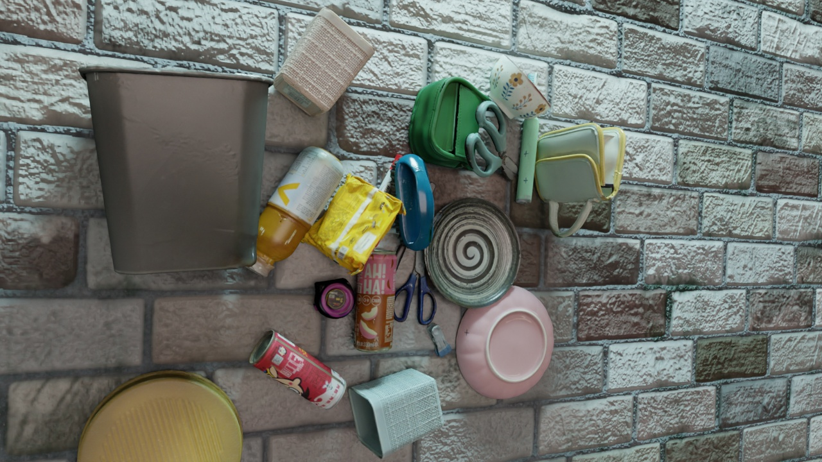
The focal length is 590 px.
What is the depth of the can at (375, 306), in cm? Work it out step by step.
Edges: (377, 251), (372, 351)
Physical size parallel to the image plane ~ 14.8 cm
Size in the image = sqrt((377 - 372)**2 + (351 - 251)**2) = 100 px
Distance = focal length * physical size / size in the image = 590 * 14.8 / 100 = 87.3 cm
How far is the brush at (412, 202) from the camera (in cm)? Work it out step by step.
Edges: (411, 153), (418, 250)
Physical size parallel to the image plane ~ 14.3 cm
Size in the image = sqrt((418 - 411)**2 + (250 - 153)**2) = 97 px
Distance = focal length * physical size / size in the image = 590 * 14.3 / 97 = 87.0 cm
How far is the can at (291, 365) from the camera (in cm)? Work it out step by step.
Edges: (257, 344), (341, 397)
Physical size parallel to the image plane ~ 13.9 cm
Size in the image = sqrt((341 - 257)**2 + (397 - 344)**2) = 99 px
Distance = focal length * physical size / size in the image = 590 * 13.9 / 99 = 82.8 cm
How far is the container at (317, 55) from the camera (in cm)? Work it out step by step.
Edges: (350, 27), (292, 102)
Physical size parallel to the image plane ~ 13.1 cm
Size in the image = sqrt((350 - 292)**2 + (102 - 27)**2) = 95 px
Distance = focal length * physical size / size in the image = 590 * 13.1 / 95 = 81.4 cm
